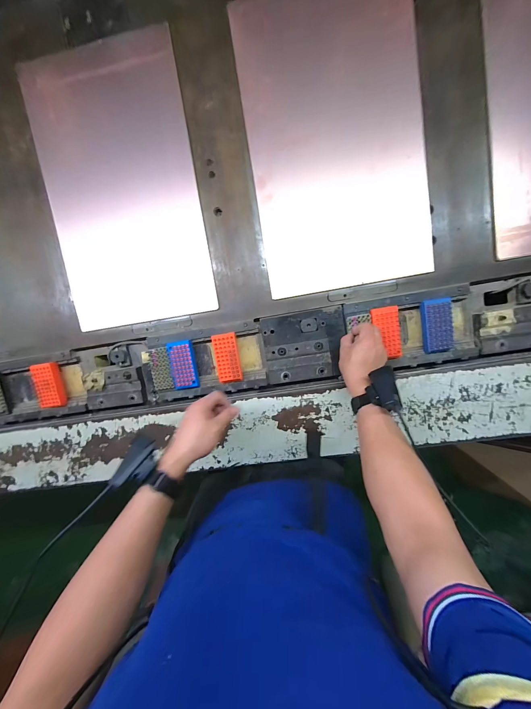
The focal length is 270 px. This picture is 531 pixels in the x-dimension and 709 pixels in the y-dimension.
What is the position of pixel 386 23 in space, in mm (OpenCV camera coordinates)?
(239, -651, 524)

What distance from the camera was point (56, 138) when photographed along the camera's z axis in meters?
0.602

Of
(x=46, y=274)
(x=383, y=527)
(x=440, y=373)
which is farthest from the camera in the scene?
(x=46, y=274)

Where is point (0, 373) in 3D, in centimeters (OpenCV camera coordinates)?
(-69.0, 4.9, 69.2)

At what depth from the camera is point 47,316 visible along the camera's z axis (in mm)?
648

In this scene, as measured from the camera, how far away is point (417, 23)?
0.517 meters

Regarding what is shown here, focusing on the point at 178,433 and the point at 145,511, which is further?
the point at 178,433

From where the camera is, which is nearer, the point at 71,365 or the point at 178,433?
the point at 178,433

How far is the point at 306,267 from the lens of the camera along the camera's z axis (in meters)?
0.599

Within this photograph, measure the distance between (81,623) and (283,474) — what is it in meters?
0.332

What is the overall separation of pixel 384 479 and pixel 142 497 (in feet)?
1.112

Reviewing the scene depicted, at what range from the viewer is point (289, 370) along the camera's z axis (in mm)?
628

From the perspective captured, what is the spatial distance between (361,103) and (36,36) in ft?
2.331

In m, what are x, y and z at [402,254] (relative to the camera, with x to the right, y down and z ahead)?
(0.294, -0.215, 0.570)

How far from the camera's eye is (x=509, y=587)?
1350 mm

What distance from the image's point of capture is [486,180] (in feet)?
1.769

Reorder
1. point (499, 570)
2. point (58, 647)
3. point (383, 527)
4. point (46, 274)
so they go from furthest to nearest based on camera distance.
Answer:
point (499, 570) > point (46, 274) > point (383, 527) > point (58, 647)

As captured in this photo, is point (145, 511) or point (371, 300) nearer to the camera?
point (145, 511)

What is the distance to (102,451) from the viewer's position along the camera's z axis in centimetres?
64.0

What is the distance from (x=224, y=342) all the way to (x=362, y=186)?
452 mm

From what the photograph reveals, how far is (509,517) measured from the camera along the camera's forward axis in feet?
4.436

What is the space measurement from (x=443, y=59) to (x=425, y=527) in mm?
824

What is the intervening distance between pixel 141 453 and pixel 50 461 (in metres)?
0.475
